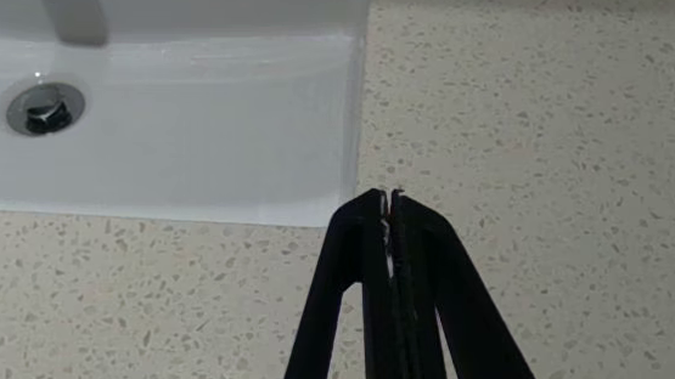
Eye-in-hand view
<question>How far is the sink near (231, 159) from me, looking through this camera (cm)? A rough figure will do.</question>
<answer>The camera is 48 cm from the sink near (231, 159).</answer>
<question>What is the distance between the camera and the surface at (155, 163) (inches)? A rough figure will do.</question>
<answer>19 in or so.</answer>
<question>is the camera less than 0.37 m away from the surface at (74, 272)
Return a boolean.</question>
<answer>true</answer>
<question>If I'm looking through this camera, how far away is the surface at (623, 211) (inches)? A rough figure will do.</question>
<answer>I'd say 10 in.</answer>
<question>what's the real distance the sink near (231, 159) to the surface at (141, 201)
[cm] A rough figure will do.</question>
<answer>About 6 cm.</answer>
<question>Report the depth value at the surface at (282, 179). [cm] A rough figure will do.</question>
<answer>It's 46 cm away.</answer>
